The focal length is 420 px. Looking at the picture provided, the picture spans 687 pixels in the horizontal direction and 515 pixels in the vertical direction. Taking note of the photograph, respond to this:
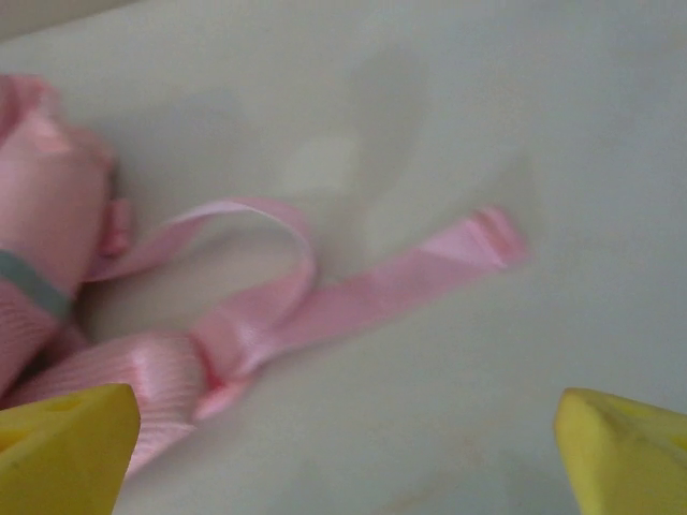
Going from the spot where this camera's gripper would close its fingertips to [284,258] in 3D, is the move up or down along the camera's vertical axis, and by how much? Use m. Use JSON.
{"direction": "up", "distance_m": 0.033}

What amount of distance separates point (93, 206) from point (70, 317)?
50mm

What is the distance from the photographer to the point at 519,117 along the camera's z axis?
0.206 m

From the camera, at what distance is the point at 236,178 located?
22.3 cm

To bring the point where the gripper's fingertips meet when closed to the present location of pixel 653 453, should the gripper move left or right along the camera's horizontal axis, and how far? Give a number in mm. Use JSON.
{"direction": "right", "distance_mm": 48}

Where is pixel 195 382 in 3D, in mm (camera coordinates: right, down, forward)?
(-53, 45, 152)

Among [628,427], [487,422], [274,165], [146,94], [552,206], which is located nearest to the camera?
[628,427]

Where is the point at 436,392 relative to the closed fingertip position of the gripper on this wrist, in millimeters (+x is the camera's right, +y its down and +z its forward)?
(32, 14, 55)

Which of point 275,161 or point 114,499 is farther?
point 275,161

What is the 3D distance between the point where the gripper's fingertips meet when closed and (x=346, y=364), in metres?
0.067

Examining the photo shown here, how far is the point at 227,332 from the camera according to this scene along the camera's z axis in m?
0.163

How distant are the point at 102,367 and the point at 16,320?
3.3cm

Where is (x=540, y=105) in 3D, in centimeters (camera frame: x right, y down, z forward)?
(9.8, -7.5, 20.7)

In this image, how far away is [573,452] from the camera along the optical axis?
8.8cm

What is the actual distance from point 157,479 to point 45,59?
0.351 metres

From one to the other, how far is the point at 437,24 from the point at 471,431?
0.234 m

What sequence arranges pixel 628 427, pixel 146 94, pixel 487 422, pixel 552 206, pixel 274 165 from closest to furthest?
pixel 628 427, pixel 487 422, pixel 552 206, pixel 274 165, pixel 146 94

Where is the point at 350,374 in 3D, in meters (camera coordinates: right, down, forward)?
(0.003, 0.044, 0.158)

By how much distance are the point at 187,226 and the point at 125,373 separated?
7.2 cm

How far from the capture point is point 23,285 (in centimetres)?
14.8

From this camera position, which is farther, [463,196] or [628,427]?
[463,196]

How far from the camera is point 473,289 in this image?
165mm

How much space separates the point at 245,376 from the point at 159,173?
0.137 m

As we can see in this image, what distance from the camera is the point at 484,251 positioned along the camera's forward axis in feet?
0.565

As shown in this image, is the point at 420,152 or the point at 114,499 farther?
the point at 420,152

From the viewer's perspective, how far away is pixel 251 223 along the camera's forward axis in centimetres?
20.5

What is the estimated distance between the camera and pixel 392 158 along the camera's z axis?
0.208 m
